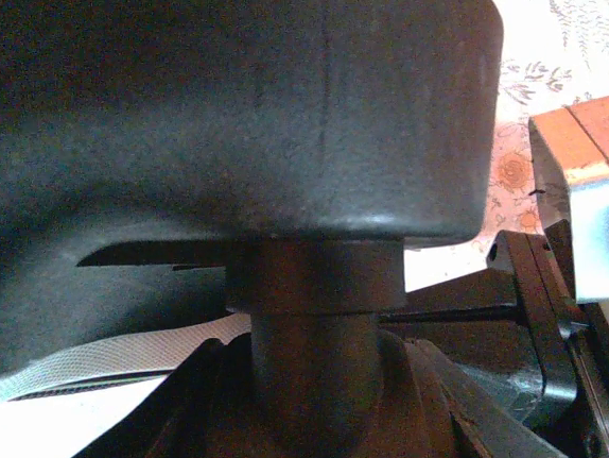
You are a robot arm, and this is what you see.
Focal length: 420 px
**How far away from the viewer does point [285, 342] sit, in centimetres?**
Roughly 6.6 centimetres from the viewpoint.

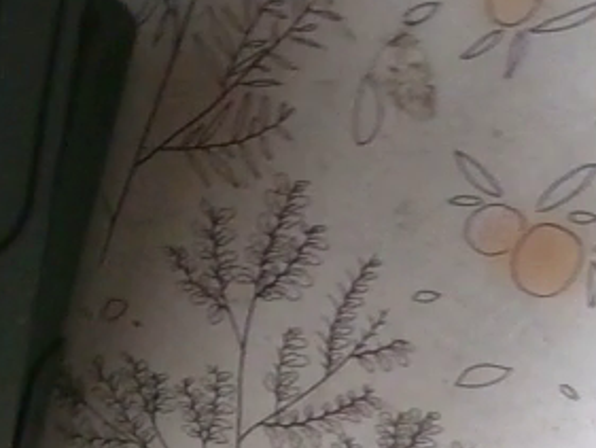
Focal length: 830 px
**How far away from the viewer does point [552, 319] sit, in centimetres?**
Roughly 14.0 centimetres from the viewpoint.

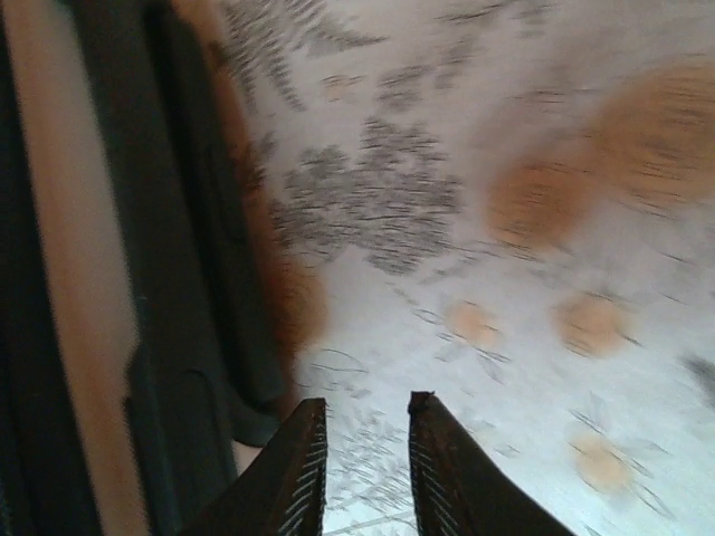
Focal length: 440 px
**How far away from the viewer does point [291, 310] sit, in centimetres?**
Roughly 18.7 centimetres from the viewpoint.

